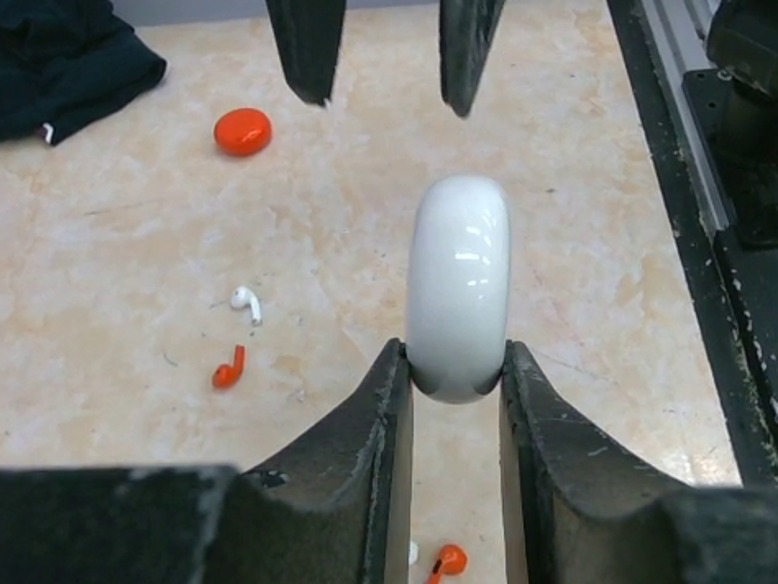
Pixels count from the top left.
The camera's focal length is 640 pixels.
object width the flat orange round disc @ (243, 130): 4.9 centimetres
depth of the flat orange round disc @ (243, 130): 54.8 centimetres
